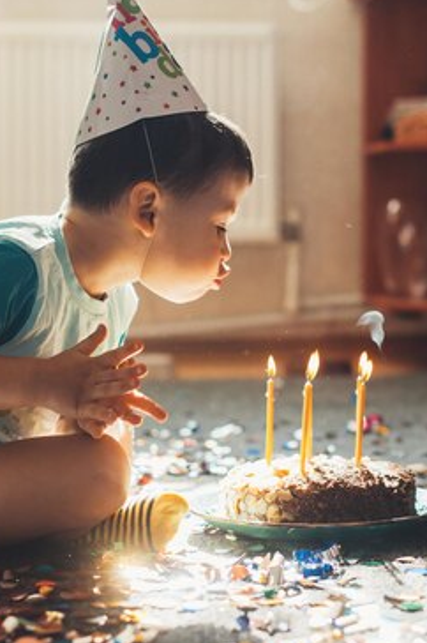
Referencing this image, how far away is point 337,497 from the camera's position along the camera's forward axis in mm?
1225

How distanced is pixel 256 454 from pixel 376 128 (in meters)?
1.36

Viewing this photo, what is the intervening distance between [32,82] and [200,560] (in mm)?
1931

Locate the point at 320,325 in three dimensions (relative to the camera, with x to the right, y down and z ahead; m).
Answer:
(0.24, 0.01, 3.08)

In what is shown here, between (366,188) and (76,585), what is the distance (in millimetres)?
1931

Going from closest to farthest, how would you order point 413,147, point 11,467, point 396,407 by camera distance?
point 11,467 < point 396,407 < point 413,147

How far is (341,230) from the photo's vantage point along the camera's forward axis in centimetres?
309

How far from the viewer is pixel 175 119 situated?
1240 mm

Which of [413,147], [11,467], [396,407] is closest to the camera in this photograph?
[11,467]

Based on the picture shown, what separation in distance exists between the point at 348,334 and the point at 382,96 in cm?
53

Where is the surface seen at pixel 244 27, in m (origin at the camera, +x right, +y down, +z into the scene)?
(0.07, -0.64, 2.97)

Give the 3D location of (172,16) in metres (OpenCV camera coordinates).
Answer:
(-0.09, -0.68, 3.02)

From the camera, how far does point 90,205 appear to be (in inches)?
49.2

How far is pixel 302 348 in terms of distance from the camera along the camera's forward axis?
300 cm

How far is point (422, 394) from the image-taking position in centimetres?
239

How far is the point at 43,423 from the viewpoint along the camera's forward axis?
1312mm

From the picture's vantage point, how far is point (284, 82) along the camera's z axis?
3.06 m

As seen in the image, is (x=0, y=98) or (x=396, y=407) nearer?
(x=396, y=407)

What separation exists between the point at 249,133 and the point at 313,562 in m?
1.92

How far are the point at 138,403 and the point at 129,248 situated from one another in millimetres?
195

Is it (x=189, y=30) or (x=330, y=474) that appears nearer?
(x=330, y=474)

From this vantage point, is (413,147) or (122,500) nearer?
(122,500)

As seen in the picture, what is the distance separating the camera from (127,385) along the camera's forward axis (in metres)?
1.08
